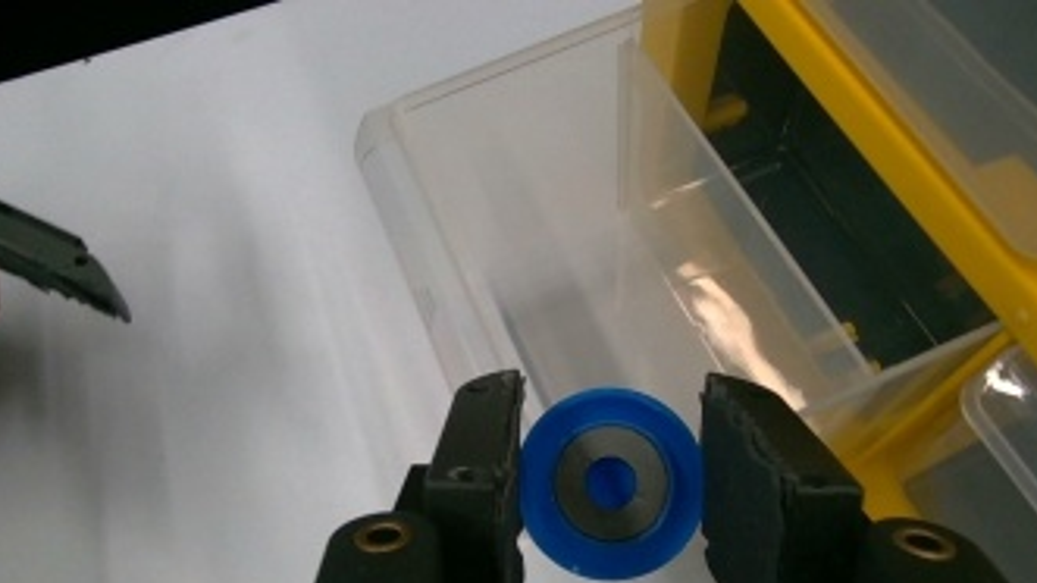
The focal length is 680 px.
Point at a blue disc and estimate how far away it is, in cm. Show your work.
Position in the image: (612, 459)
Endpoints: (610, 390), (610, 578)
Span in the image = 578 − 390 = 188 px
True span ≈ 2.3 cm
Distance from the camera = focal length × true span ÷ span in the image = 680 × 2.3 ÷ 188 = 8.3 cm
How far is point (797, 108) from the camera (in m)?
0.237
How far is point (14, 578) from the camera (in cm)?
23.4
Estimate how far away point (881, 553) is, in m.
0.064
